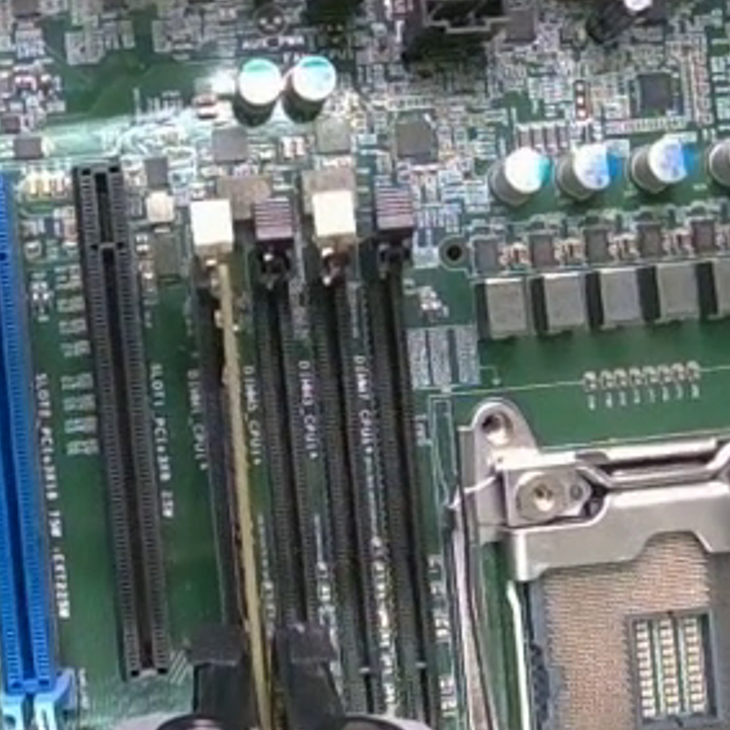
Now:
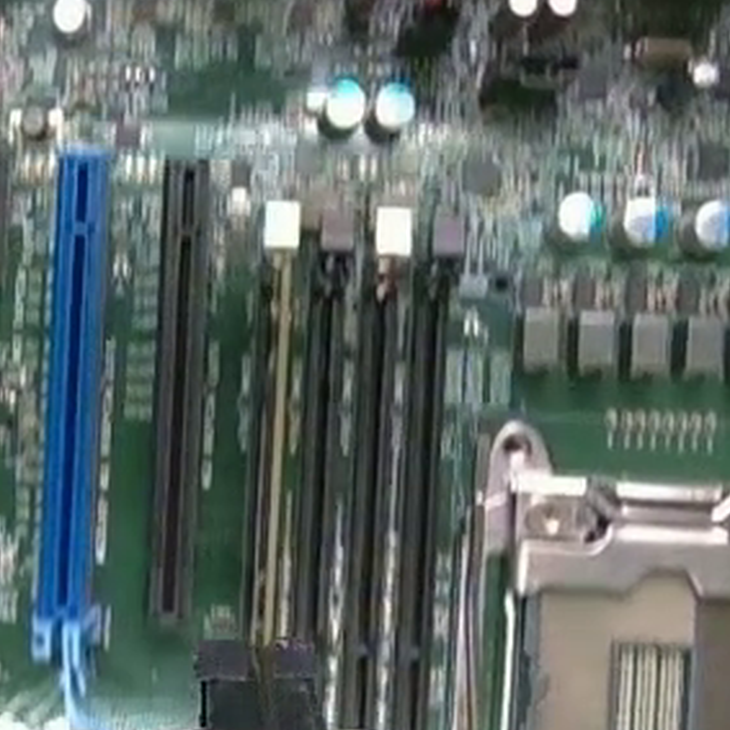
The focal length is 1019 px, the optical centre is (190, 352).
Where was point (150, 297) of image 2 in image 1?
[78, 320]
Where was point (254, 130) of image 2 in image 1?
[164, 123]
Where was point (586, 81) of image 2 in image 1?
[512, 24]
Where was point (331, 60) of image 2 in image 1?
[237, 36]
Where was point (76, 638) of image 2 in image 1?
[50, 707]
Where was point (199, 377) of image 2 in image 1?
[145, 400]
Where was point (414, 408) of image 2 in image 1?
[381, 400]
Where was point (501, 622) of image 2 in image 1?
[506, 615]
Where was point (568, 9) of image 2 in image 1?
out of view
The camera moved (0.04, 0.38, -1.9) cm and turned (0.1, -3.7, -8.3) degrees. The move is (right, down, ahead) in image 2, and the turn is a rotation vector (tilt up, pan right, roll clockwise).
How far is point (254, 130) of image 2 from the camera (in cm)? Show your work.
Same point in image 1: (164, 123)
Lens distortion: small
With the camera's turn undone = (164, 123) rotated by (-0.1, 3.7, 8.3) degrees = (263, 128)
Shift in x = 263 - 254 = 9 px, too small to triangulate
Estimated depth: about 20.6 cm
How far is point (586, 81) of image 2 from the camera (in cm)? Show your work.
Same point in image 1: (512, 24)
Lens distortion: small
With the camera's turn undone = (512, 24) rotated by (-0.1, 3.7, 8.3) degrees = (631, 74)
Shift in x = 631 - 586 = 45 px
Pixels from centre = 631 - 190 = 441 px
Depth = (focal length * move right - pixels from centre * move ahead) / shift = (1019 * 0.04 - 441 * (-1.9)) / 45 = (40.76 - (-837.9)) / 45 = 878.66 / 45 = 19.5 cm
